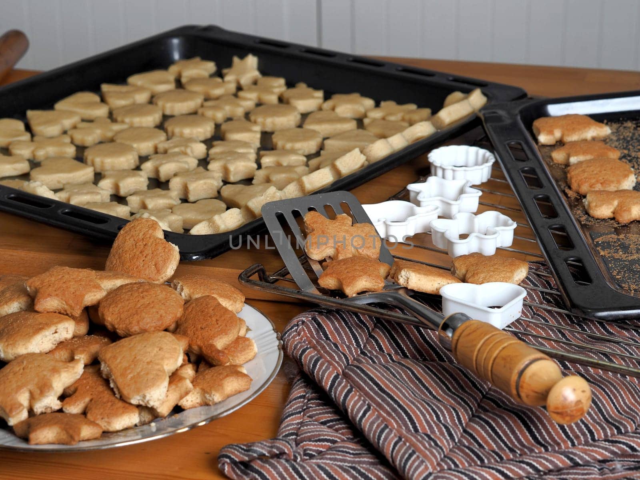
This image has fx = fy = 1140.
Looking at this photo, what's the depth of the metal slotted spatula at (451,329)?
69.8cm
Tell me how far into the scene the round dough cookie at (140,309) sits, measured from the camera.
73.1cm
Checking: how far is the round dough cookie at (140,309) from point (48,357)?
6.7cm
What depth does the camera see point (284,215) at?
86.5cm
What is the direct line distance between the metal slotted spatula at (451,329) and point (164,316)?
18.3cm
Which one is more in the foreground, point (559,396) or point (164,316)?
point (559,396)
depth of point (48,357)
69.8cm
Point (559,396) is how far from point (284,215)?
30.1cm
